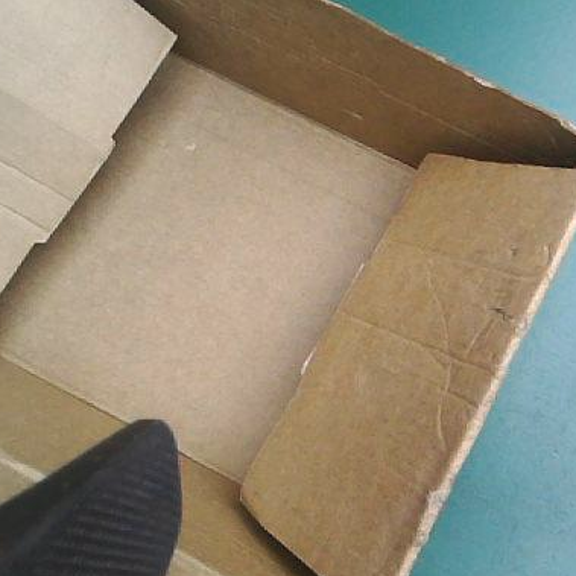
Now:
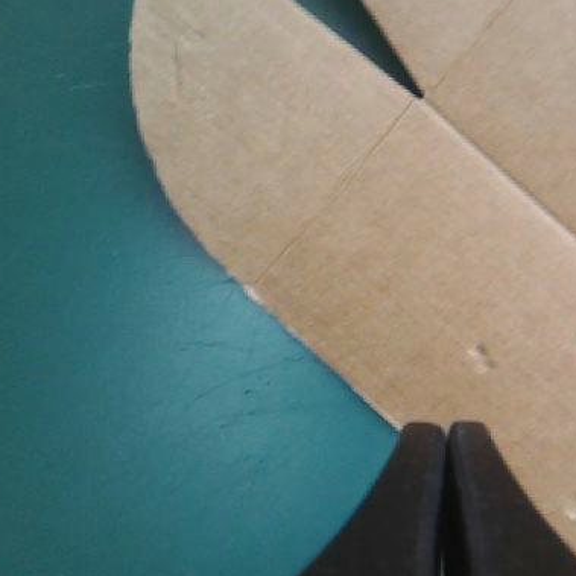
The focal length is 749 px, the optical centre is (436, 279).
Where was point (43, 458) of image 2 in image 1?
out of view
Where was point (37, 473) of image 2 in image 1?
out of view
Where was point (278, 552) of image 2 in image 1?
out of view
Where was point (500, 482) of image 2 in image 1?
on the gripper
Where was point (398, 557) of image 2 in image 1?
on the gripper
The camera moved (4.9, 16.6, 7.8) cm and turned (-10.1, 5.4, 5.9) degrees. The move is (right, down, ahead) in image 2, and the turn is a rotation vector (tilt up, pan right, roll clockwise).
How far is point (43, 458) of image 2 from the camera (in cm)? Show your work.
In image 1: out of view, so can't triangulate
Depth ≈ 28.1 cm
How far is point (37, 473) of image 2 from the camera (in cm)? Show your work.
In image 1: out of view, so can't triangulate
Depth ≈ 28.0 cm
